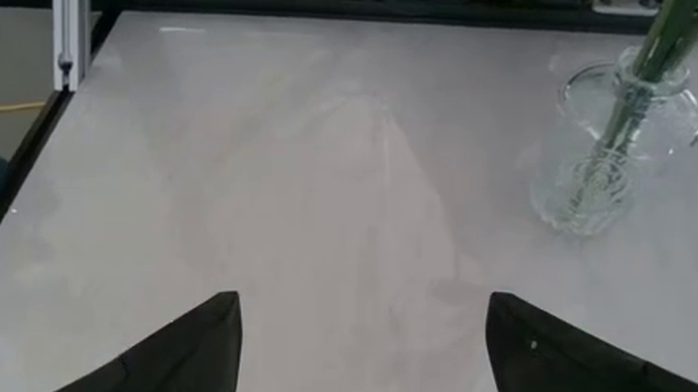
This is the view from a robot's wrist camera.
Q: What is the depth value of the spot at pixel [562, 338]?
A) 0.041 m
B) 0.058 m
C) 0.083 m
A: C
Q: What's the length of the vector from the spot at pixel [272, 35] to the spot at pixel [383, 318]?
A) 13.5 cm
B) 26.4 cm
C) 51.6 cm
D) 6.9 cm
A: B
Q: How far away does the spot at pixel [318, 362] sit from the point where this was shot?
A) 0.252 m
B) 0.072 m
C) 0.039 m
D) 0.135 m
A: A
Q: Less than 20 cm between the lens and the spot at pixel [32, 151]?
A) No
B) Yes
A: A
